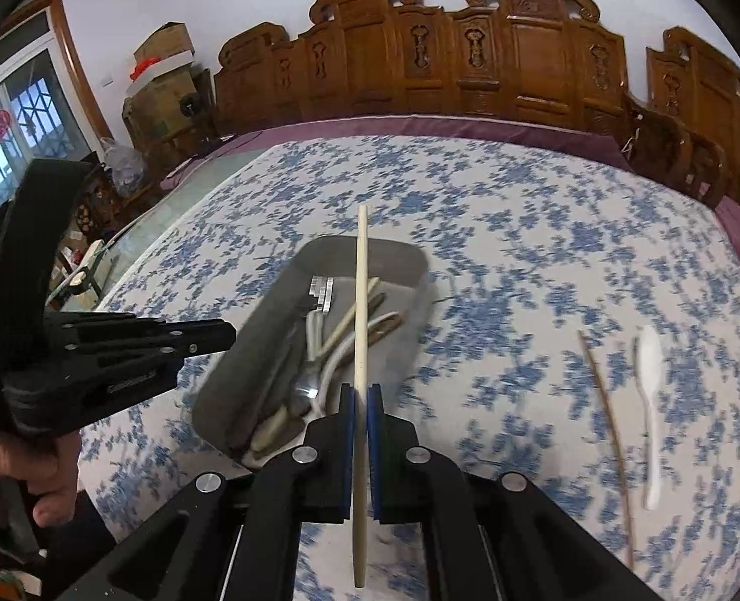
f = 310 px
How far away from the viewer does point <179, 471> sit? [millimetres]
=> 205 mm
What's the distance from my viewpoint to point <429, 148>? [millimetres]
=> 527 mm
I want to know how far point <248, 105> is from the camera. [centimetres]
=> 141 cm
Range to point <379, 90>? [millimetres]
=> 1097 mm
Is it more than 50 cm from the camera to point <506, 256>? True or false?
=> False
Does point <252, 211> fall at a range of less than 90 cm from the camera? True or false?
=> True
